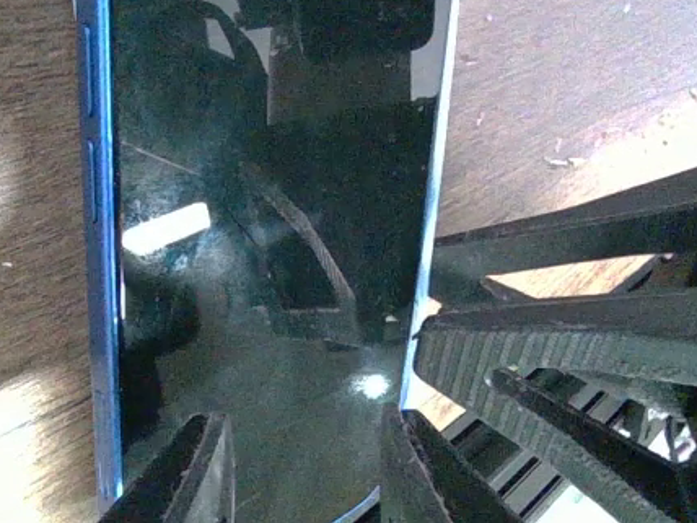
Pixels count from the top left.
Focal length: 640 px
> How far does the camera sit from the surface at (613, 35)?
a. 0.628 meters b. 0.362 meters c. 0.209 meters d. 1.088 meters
c
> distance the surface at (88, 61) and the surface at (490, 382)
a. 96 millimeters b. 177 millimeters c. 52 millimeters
a
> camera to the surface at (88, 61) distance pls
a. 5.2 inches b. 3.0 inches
b
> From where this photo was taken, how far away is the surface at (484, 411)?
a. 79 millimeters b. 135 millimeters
b
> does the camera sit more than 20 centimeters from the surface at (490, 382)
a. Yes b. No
b
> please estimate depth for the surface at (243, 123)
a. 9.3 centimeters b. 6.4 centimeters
a
